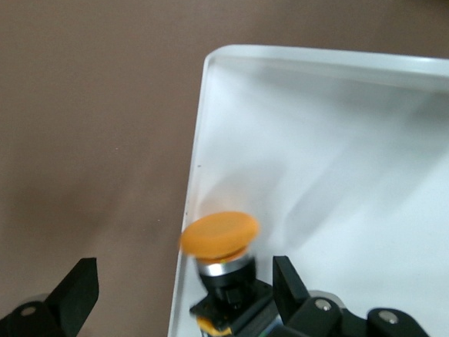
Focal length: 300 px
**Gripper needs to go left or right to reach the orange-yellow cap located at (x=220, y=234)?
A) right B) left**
A)

